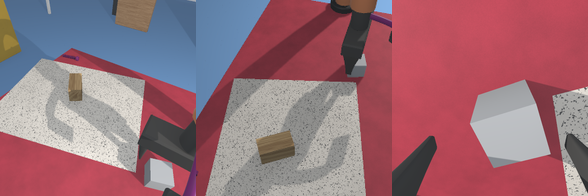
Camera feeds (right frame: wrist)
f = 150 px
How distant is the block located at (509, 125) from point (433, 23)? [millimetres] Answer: 95 mm
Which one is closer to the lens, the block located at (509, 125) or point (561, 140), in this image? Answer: the block located at (509, 125)
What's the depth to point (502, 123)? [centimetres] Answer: 10.1 cm
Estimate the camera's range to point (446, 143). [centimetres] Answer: 17.1 cm
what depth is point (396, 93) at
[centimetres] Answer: 14.6 cm
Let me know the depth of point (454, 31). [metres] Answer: 0.119 m
